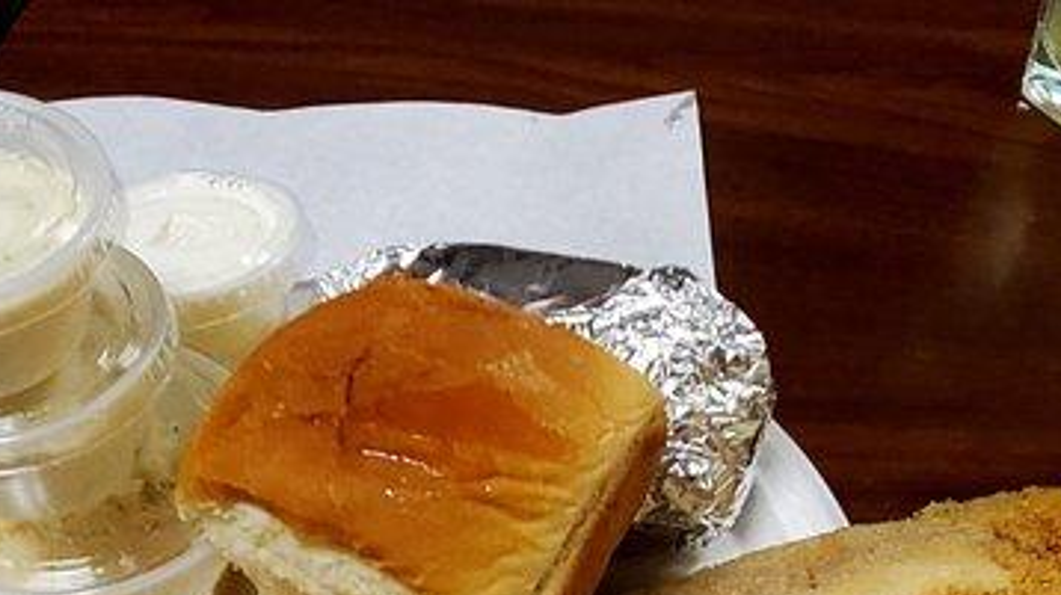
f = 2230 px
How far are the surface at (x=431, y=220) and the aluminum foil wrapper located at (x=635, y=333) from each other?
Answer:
0.142 metres
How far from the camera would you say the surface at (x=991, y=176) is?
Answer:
0.627 metres
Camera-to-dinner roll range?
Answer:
0.446 metres
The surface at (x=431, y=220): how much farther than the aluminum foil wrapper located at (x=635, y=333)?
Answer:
0.124 metres
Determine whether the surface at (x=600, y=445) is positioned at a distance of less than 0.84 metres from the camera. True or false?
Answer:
true
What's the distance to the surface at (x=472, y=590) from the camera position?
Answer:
0.446 metres
